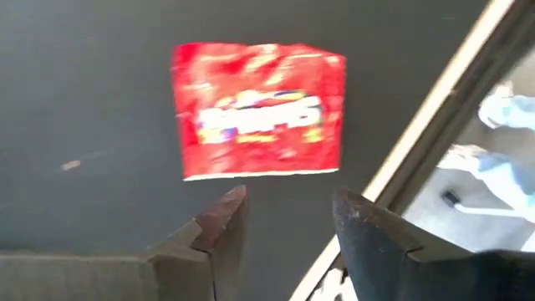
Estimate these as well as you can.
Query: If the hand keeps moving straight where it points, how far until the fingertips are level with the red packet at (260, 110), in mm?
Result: 41 millimeters forward.
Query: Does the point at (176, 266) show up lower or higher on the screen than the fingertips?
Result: The point at (176, 266) is lower in the picture.
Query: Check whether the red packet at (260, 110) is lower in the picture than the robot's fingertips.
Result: No.
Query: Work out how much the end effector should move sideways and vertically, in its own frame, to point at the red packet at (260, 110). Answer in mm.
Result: It's 15 millimeters to the left and 28 millimeters up in the gripper's frame.
